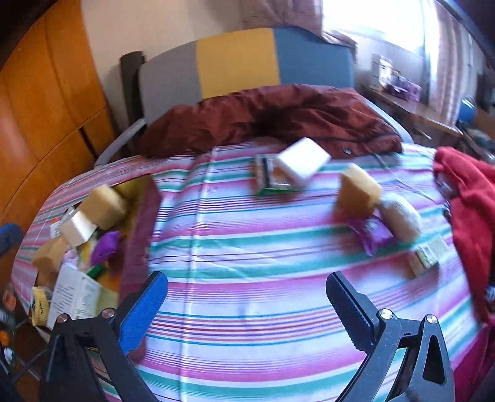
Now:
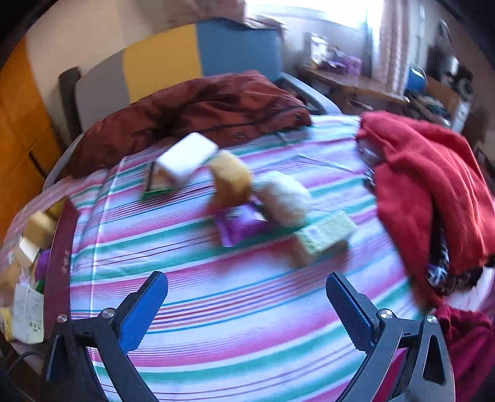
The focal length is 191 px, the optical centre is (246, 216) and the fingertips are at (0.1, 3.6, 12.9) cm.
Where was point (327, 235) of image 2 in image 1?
[434, 253]
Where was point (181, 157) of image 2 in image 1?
[301, 160]
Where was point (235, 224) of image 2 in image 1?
[373, 235]
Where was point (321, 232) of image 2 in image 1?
[431, 250]
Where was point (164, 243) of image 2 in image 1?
[291, 245]
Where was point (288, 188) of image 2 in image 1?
[409, 209]
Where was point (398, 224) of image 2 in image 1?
[468, 251]
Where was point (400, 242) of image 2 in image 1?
[468, 266]
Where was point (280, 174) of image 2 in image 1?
[397, 195]
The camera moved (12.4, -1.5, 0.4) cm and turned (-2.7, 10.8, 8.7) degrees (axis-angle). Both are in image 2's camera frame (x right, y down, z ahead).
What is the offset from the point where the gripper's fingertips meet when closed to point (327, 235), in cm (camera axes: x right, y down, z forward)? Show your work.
Same point in image 1: (434, 253)
Lens distortion: too large to triangulate
Depth by eye ≈ 18.6 cm
Right of the camera ≈ 8.5 cm
Down from the camera ≈ 2.0 cm
Offset = (right, down, depth) − fingertips = (8.5, 2.0, 18.6) − (0.1, 3.6, 12.9) = (8.4, -1.6, 5.7) cm
Is that point where the fingertips would close? no
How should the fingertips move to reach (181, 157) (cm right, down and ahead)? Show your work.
Same point in image 1: (301, 160)
Lens distortion: too large to triangulate
Depth by eye ≈ 28.8 cm
Right of the camera ≈ -10.7 cm
Down from the camera ≈ -9.8 cm
Offset = (right, down, depth) − fingertips = (-10.7, -9.8, 28.8) − (0.1, 3.6, 12.9) = (-10.8, -13.4, 15.9) cm
Is that point where the fingertips would close? no
